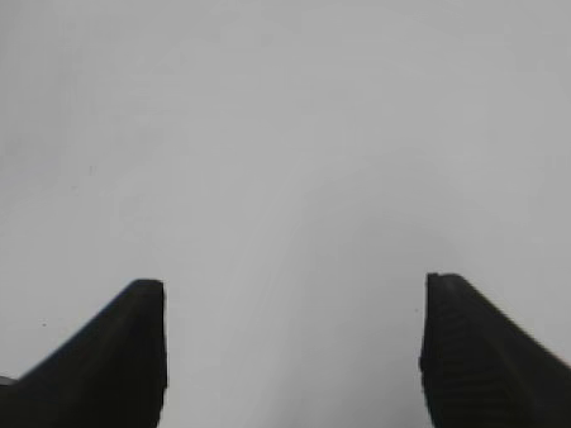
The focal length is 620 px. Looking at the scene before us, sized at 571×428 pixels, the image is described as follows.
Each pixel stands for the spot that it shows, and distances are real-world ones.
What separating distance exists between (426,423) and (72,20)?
41.2cm

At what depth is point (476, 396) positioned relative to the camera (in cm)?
9.3

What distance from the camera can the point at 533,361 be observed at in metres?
0.087

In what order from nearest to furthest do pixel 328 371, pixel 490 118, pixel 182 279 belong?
1. pixel 328 371
2. pixel 182 279
3. pixel 490 118

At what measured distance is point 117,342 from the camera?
9.3 centimetres

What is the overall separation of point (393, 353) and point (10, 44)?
0.382 meters

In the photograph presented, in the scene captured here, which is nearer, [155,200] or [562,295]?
[562,295]

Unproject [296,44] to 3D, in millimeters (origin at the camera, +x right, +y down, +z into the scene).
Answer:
(9, -138, 504)

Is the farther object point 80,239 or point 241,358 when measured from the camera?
point 80,239

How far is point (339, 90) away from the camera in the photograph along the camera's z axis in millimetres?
476

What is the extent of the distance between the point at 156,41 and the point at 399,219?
250 millimetres

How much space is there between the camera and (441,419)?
11.0 centimetres

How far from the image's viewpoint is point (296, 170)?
0.434 m

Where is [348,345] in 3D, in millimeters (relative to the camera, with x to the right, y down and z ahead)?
(37, 76, 364)

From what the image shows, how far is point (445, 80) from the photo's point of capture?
48.1 cm

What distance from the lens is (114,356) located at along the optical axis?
0.090m

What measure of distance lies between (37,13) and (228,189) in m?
0.246

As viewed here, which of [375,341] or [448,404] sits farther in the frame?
[375,341]

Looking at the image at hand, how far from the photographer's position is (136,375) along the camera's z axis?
0.100 metres

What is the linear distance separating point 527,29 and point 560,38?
27 mm

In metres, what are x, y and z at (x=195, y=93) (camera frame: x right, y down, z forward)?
(-0.069, -0.093, 0.474)

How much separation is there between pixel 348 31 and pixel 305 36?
3.6cm

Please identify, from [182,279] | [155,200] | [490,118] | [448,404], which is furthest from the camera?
[490,118]
